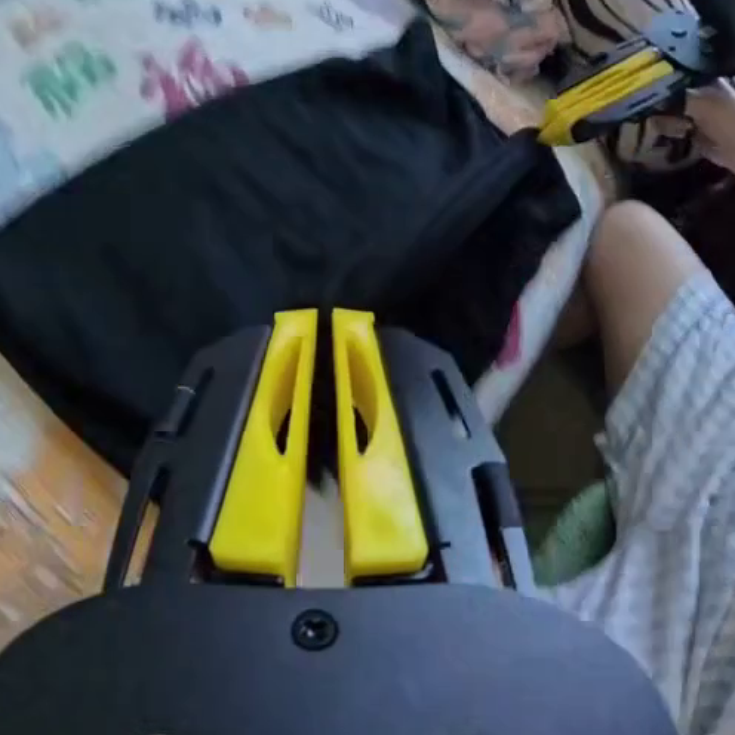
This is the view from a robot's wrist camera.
Is the surface at (x=230, y=218) or is the surface at (x=91, y=245) the farther one from the camera? surface at (x=230, y=218)
Is the surface at (x=2, y=71) or is the surface at (x=621, y=368) the farther one from the camera? surface at (x=621, y=368)
Is the surface at (x=543, y=343) or is the surface at (x=132, y=128) the farther one from the camera? surface at (x=543, y=343)
Depth reading at the surface at (x=249, y=43)? Report lengths in centimeters. Number only. 37.7
How far is the surface at (x=621, y=368) away from the surface at (x=91, y=245)? Report lengths in centimeters. Number only. 60.0
